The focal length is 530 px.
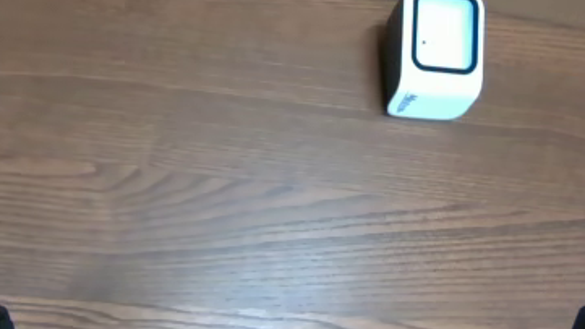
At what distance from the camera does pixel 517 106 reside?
614 mm

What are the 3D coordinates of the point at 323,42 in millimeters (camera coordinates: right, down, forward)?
(34, -136, 585)

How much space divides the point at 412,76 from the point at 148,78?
0.26 metres

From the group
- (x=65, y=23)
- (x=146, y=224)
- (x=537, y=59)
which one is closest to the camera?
(x=146, y=224)

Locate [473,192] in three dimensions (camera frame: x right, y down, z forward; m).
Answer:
(0.193, 0.029, 0.563)

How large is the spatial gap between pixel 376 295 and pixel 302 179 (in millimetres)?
132

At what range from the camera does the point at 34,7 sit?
52.4 cm

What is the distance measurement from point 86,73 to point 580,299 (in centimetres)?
55.0

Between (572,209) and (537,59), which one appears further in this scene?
(537,59)

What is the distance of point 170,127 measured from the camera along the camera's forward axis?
0.51m

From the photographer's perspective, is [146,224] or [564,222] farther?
[564,222]

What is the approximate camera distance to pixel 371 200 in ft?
1.75

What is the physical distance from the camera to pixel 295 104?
551 mm

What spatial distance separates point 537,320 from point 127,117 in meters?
0.45

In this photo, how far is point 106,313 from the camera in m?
0.44

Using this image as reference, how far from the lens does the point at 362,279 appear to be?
1.649 ft

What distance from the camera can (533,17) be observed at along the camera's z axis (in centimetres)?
66.7

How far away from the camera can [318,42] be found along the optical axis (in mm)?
584

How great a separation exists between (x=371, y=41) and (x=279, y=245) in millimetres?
262

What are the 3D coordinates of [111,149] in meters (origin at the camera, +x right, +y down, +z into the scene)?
(-0.171, -0.014, 0.492)

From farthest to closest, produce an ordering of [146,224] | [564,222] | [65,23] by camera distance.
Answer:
[564,222] > [65,23] > [146,224]

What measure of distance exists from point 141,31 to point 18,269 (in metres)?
0.26

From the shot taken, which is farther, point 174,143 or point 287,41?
point 287,41
